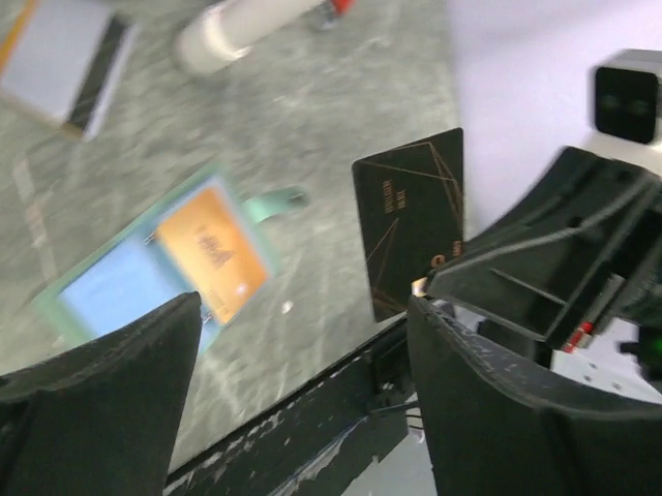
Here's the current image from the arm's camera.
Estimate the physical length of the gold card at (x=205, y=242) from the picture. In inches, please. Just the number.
3.3
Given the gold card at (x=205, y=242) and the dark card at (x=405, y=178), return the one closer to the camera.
dark card
